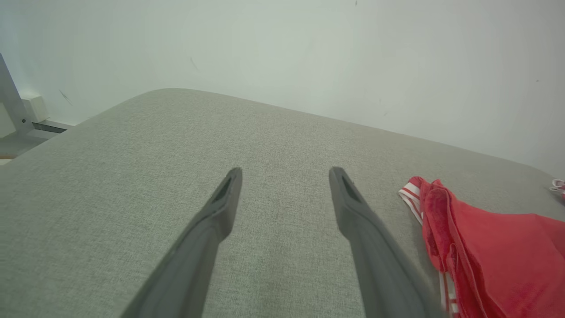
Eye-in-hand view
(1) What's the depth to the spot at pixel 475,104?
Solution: About 62.2 centimeters
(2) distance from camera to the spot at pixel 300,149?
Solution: About 32.5 centimeters
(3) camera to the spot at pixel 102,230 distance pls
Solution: About 18.4 centimeters
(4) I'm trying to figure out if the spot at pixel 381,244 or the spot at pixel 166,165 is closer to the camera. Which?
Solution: The spot at pixel 381,244
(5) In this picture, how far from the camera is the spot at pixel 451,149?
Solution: About 47.2 centimeters
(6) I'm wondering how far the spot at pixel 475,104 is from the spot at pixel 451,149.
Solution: About 28.9 centimeters
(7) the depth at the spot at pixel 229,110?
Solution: About 40.9 centimeters
